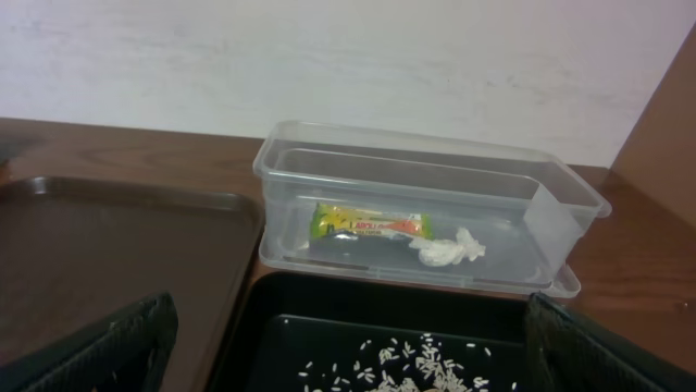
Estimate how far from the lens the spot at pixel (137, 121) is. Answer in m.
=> 0.586 meters
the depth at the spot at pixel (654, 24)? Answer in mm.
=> 540 millimeters
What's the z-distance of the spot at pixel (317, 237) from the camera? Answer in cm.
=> 35.2 centimeters
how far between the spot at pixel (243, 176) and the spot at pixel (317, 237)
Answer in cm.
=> 19.0 centimeters
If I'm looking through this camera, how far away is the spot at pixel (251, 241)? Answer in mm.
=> 368 millimeters
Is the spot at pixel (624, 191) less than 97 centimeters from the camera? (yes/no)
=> yes
